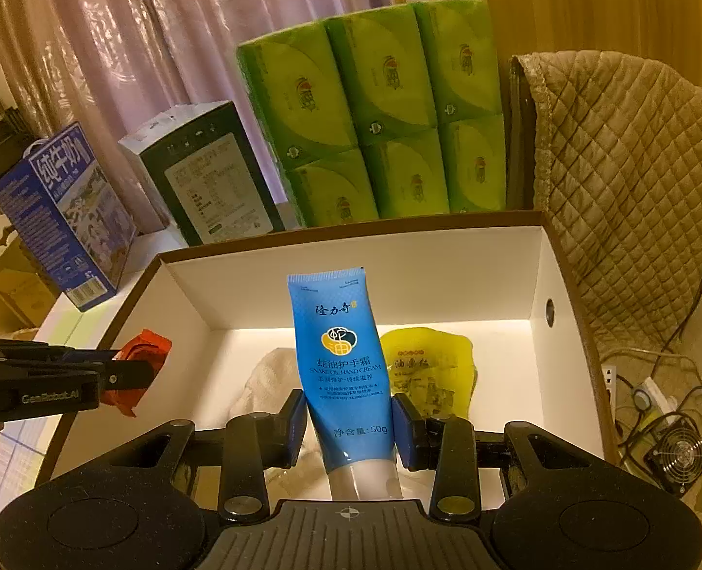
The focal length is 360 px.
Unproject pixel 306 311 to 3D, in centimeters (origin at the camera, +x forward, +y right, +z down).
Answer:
(16.8, -2.0, 1.2)

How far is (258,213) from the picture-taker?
46.1cm

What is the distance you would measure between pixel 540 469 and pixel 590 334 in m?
0.130

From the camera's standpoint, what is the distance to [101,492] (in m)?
0.048

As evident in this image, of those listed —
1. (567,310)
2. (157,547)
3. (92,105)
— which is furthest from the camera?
(92,105)

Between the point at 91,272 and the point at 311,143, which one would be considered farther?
the point at 91,272

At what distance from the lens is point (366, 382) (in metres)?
0.142

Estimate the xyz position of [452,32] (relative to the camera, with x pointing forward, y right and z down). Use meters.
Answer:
(0.277, 0.095, -0.243)

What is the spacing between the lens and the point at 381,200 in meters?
0.383

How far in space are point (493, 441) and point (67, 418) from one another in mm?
283

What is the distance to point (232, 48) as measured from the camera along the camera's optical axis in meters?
1.077

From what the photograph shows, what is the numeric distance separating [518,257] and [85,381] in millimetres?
290

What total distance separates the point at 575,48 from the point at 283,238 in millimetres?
453

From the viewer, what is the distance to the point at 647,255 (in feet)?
1.484

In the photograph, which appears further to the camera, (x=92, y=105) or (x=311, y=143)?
(x=92, y=105)

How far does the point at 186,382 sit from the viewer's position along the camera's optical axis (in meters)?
0.336

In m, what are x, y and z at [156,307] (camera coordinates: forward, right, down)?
(0.313, -0.186, 0.018)

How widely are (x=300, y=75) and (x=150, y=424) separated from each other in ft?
1.127

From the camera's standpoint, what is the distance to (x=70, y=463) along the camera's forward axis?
0.613 ft

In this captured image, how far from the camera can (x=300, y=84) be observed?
0.289m

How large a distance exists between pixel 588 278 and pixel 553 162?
214 mm

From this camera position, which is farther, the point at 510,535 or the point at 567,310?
the point at 567,310

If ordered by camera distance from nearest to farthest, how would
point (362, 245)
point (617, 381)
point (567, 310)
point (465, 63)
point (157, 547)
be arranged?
point (157, 547) → point (567, 310) → point (362, 245) → point (465, 63) → point (617, 381)
